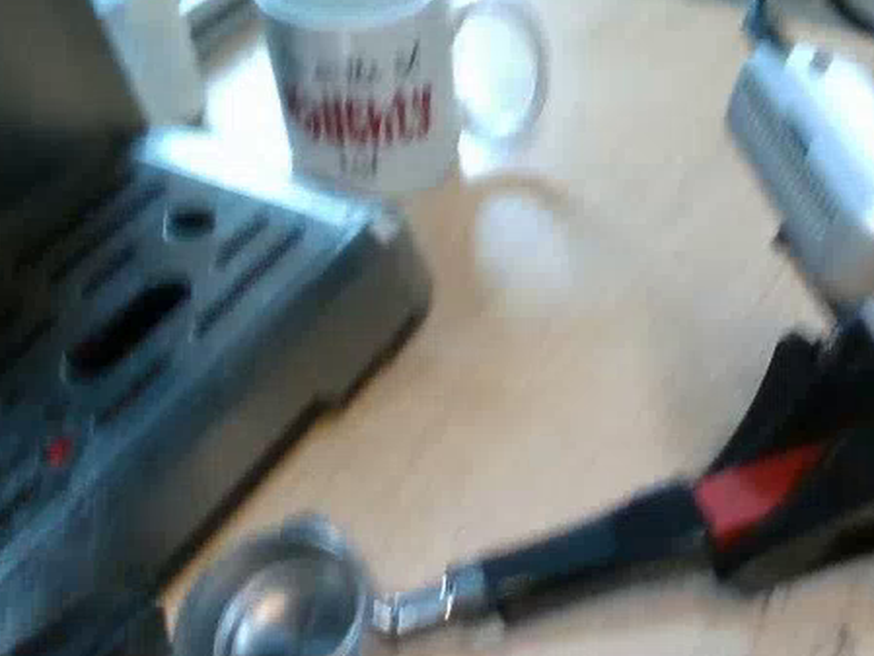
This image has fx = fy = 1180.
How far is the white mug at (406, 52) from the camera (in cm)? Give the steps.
Real size ≈ 11.6 cm
Opposite edges: (277, 83), (536, 21)
Apparent size = sqrt((536 - 277)^2 + (83 - 21)^2) = 266 px
Depth = focal length * real size / apparent size = 1180 * 11.6 / 266 = 51.5 cm
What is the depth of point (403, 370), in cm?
46.9
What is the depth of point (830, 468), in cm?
33.6
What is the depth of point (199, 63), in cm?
63.0
